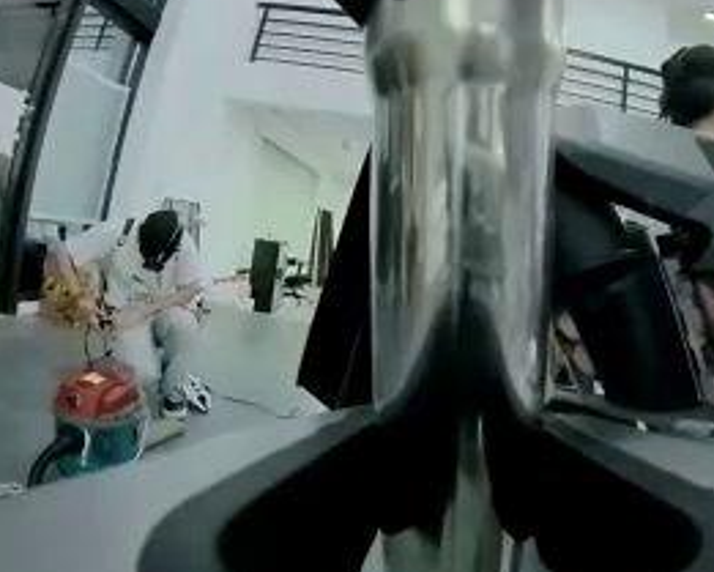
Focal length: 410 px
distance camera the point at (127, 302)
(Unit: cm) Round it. 205
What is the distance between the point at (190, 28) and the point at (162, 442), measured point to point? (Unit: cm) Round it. 375
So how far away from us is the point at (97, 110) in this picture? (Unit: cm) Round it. 326
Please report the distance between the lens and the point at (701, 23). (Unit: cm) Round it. 367
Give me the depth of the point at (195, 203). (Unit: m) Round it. 4.54
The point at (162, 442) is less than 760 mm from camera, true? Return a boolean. False
